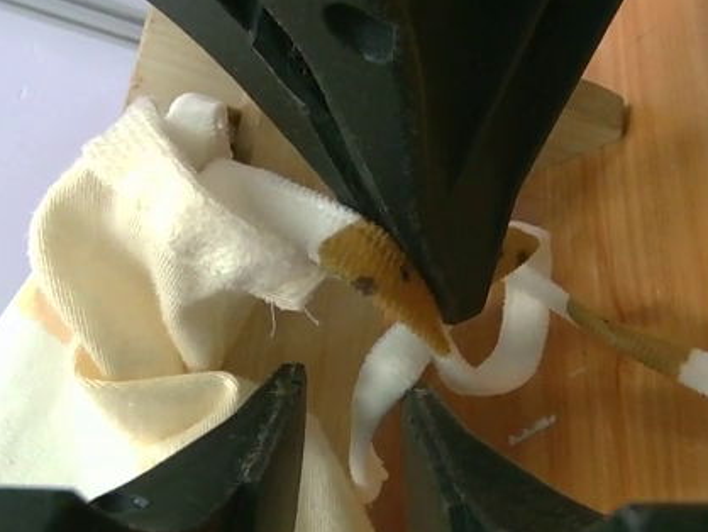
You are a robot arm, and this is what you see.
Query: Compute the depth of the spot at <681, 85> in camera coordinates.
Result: 20 cm
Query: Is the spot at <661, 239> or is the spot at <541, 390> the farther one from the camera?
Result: the spot at <541, 390>
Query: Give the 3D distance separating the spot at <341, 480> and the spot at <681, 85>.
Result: 15 cm
